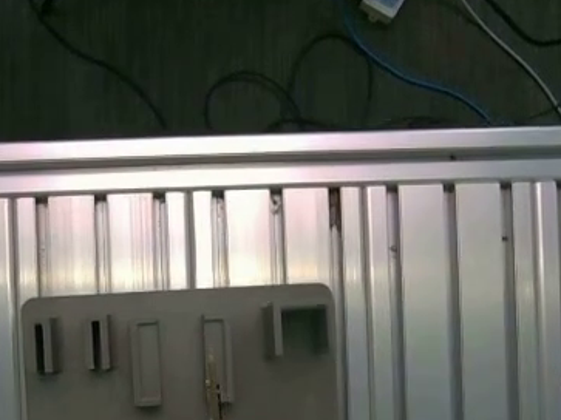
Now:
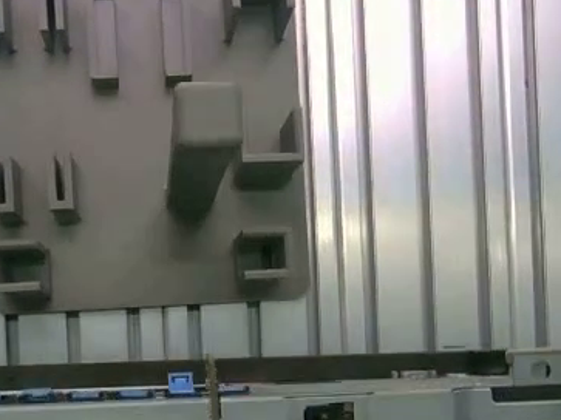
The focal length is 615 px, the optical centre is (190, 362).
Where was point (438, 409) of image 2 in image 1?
out of view
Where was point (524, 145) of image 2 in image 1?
out of view
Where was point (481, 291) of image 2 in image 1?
out of view
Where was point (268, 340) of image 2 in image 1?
out of view
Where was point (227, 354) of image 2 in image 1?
out of view
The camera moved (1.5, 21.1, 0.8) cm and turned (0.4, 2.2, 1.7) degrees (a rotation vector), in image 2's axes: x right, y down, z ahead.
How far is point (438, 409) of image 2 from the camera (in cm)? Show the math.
Match in image 1: out of view, so can't triangulate
Estimated depth ~ 24.0 cm
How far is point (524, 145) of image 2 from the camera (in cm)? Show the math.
Match in image 1: out of view, so can't triangulate
Estimated depth ~ 41.8 cm
